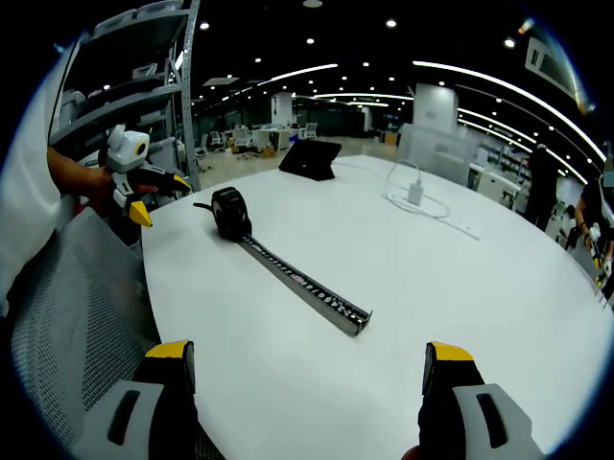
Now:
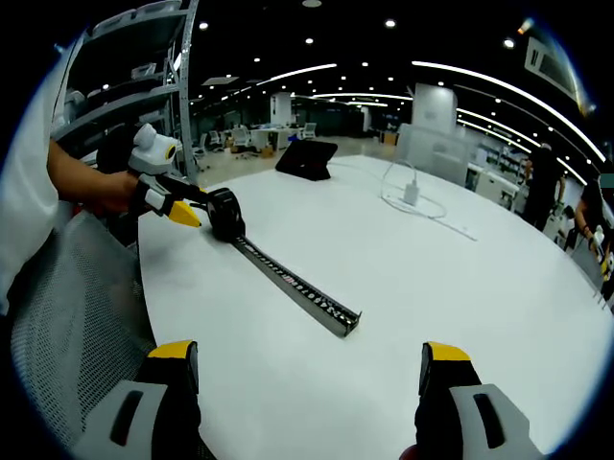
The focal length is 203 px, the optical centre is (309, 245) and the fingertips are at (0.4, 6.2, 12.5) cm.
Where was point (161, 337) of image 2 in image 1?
[166, 336]
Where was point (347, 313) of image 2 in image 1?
[358, 312]
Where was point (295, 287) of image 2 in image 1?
[305, 286]
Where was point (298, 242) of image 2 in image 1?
[305, 242]
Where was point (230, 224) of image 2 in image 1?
[236, 224]
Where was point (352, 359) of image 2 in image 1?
[360, 359]
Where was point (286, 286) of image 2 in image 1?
[295, 285]
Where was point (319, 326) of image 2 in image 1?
[330, 325]
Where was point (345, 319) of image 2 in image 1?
[356, 318]
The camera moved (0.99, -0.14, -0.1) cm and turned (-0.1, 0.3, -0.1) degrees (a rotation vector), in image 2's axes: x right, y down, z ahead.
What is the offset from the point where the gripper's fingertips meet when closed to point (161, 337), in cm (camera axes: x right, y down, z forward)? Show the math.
In image 1: (166, 336)
Lens distortion: too large to triangulate
Depth by eye ≈ 17.4 cm
Right of the camera ≈ -17.5 cm
Down from the camera ≈ 11.0 cm
From the fingertips = (right, down, depth) - fingertips = (-17.5, 11.0, 17.4) - (0.4, 6.2, 12.5) = (-17.9, 4.8, 4.9) cm
Would the fingertips close on that exact spot? no
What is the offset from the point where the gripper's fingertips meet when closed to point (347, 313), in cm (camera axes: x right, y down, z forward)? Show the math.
In image 1: (358, 312)
Lens distortion: small
Corrected for the turn = (358, 312) rotated by (0.1, -0.3, 0.1) degrees = (357, 312)
Disparity in x = 357 - 347 = 10 px
Pixels from centre = 357 - 309 = 48 px
Depth = (focal length * move right - pixels from centre * move ahead) / disparity = (203 * 0.99 - 48 * (-0.1)) / 10 = (200.97 - (-4.8)) / 10 = 205.77 / 10 = 20.6 cm
Right of the camera ≈ 4.1 cm
Down from the camera ≈ 7.4 cm
From the fingertips = (right, down, depth) - fingertips = (4.1, 7.4, 20.6) - (0.4, 6.2, 12.5) = (3.7, 1.2, 8.1) cm
Would the fingertips close on that exact spot? no
